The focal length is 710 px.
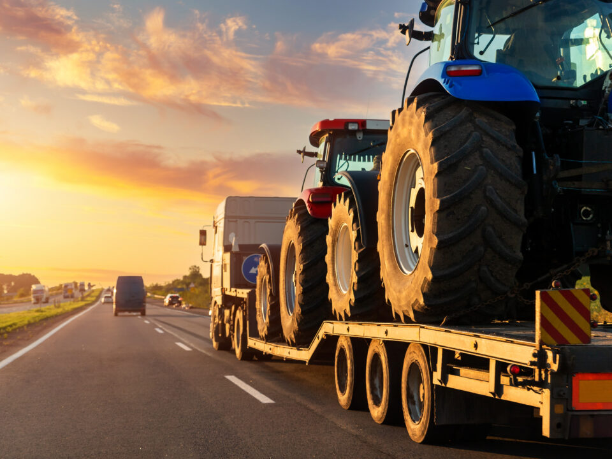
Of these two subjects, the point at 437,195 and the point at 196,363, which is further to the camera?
the point at 196,363

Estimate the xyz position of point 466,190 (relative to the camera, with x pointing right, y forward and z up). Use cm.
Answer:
(117, 516, 29)

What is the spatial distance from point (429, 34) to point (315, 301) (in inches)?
152

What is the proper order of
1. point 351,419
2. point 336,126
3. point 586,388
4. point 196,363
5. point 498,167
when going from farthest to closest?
point 196,363
point 336,126
point 351,419
point 498,167
point 586,388

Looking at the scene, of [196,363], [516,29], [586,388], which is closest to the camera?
[586,388]

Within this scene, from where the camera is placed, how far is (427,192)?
5.38m

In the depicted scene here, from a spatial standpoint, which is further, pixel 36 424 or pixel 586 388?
pixel 36 424

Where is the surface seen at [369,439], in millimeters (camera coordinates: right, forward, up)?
(574, 6410, -1902)

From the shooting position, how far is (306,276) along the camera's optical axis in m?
9.21

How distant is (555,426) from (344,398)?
4313 mm

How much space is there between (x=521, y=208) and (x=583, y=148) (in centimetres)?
86

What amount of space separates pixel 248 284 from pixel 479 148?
35.1ft

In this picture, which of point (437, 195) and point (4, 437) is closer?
point (437, 195)

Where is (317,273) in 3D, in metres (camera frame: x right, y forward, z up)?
(0.15, 9.23, -0.58)

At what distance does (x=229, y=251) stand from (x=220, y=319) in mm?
2070

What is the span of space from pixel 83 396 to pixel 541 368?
7.19 metres

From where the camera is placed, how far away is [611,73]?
19.7 ft

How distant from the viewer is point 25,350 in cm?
1775

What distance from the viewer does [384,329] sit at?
255 inches

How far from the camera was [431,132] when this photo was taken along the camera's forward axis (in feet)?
17.6

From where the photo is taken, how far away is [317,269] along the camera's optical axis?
925 centimetres

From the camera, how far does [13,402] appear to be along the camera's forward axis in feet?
29.8

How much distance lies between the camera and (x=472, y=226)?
203 inches
